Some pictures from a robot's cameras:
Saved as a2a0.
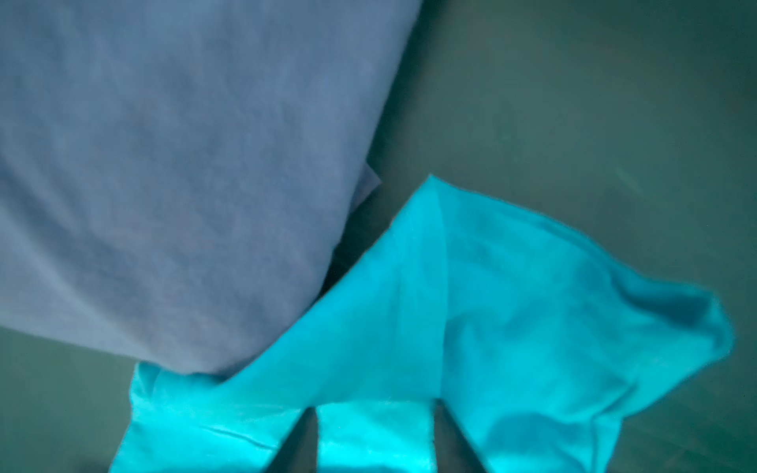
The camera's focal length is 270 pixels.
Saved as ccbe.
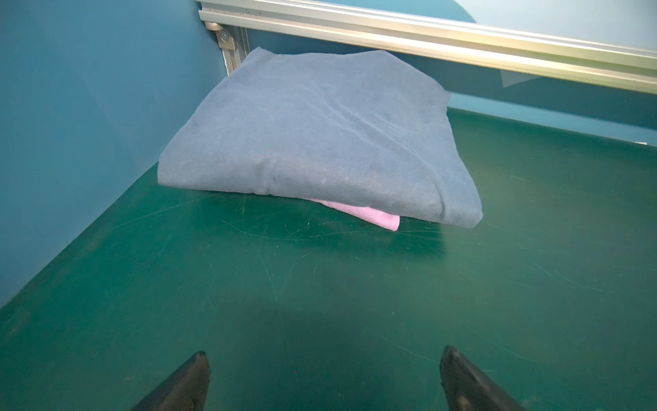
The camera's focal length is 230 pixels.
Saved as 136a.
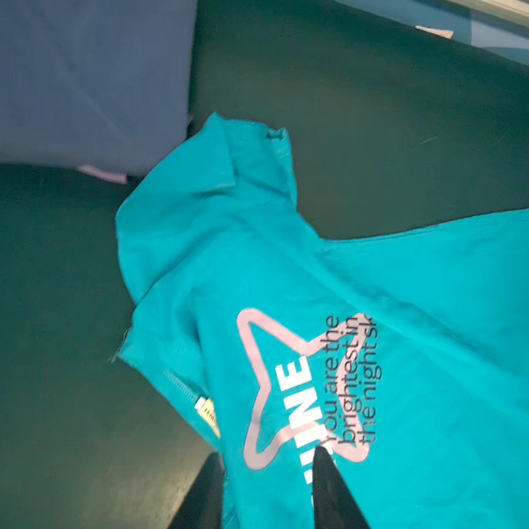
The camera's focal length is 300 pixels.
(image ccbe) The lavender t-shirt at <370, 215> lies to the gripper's right.
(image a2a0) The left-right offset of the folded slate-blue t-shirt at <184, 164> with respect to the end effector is 1.9 in to the left.
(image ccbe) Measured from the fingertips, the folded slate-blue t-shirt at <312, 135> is 5.8 in away.
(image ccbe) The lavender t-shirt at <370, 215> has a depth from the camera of 7.6 in.
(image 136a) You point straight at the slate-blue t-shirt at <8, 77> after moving 7.9 in to the left and 4.5 in up.
